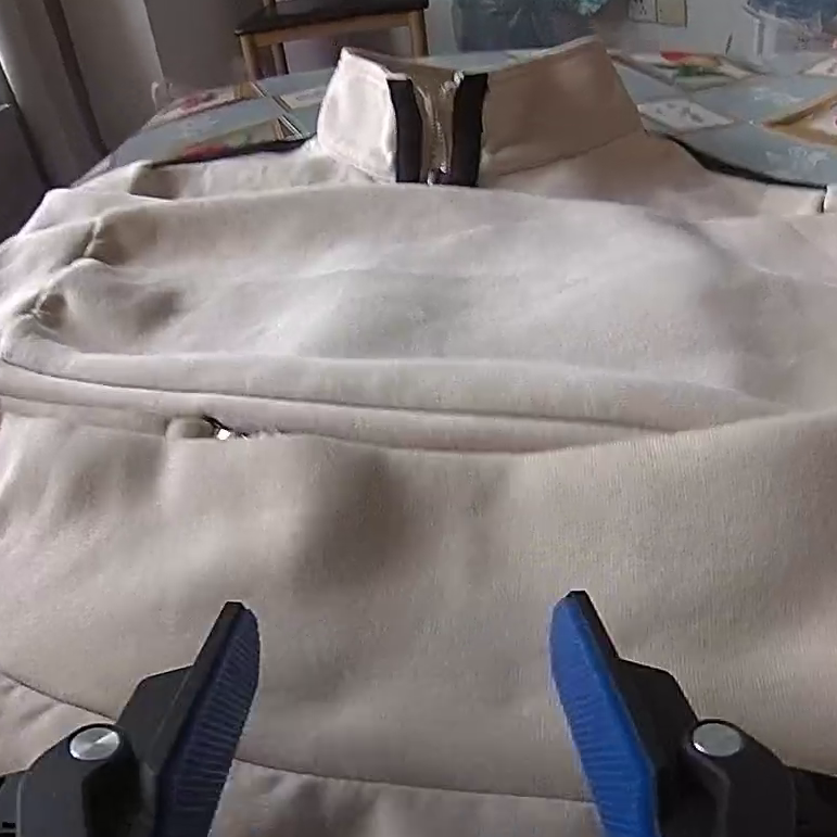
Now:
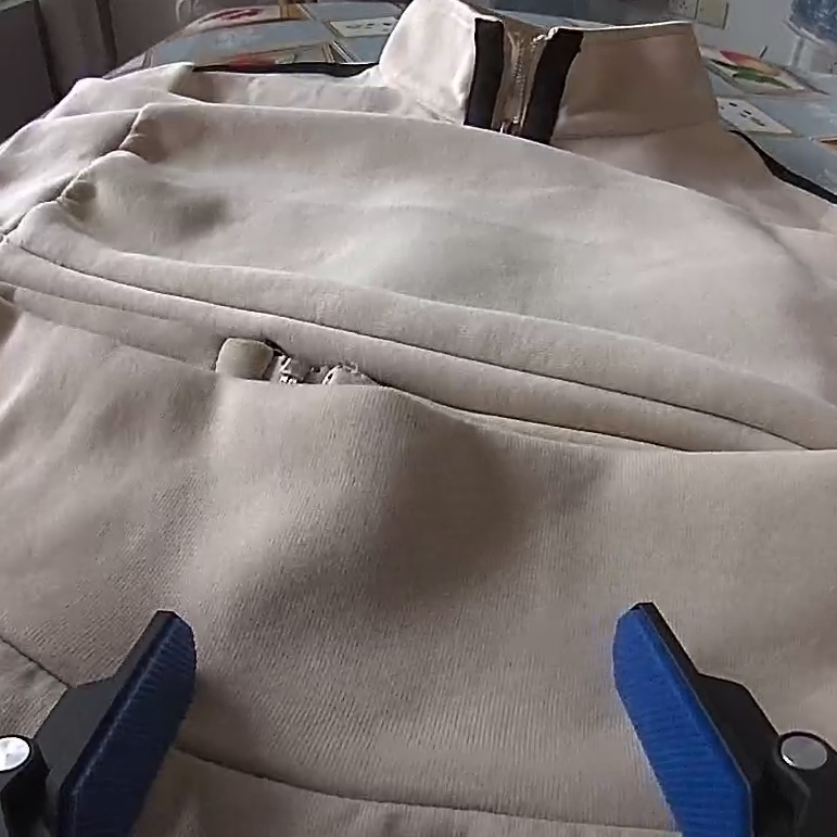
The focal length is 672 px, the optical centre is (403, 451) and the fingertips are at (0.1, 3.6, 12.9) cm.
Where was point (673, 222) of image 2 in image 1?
[589, 240]
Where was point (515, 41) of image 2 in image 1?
[425, 94]
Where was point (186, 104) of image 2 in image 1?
[140, 205]
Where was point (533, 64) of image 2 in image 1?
[448, 112]
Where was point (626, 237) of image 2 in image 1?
[543, 263]
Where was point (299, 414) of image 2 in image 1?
[233, 463]
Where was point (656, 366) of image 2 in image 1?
[543, 387]
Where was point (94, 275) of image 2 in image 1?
[65, 378]
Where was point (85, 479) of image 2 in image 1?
[64, 542]
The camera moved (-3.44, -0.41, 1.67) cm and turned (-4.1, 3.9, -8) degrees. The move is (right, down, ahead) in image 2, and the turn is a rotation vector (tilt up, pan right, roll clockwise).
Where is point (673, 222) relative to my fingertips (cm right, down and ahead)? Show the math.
In image 1: (589, 240)
Lens distortion: too large to triangulate
Depth by eye: about 23.3 cm
Right of the camera: about 10.4 cm
Down from the camera: about -8.8 cm
Offset = (right, down, depth) - fingertips = (10.4, -8.8, 23.3) - (0.1, 3.6, 12.9) = (10.3, -12.4, 10.4) cm
Between the fingers? no
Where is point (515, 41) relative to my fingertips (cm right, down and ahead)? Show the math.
In image 1: (425, 94)
Lens distortion: too large to triangulate
Depth by eye: about 26.2 cm
Right of the camera: about 5.1 cm
Down from the camera: about -18.7 cm
Offset = (right, down, depth) - fingertips = (5.1, -18.7, 26.2) - (0.1, 3.6, 12.9) = (5.0, -22.3, 13.3) cm
Between the fingers? no
